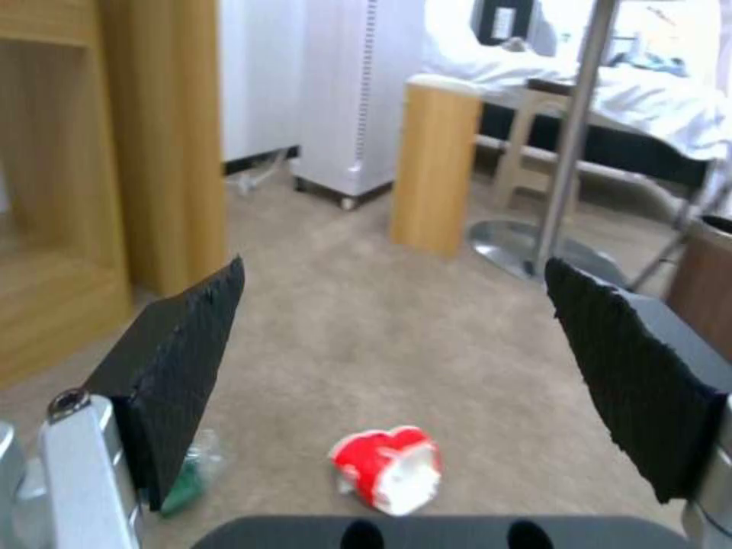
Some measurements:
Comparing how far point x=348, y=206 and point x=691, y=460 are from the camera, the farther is point x=348, y=206.
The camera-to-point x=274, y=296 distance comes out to 88.1 centimetres.
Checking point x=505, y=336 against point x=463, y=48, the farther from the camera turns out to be point x=463, y=48.
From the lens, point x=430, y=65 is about 229.4 centimetres away.
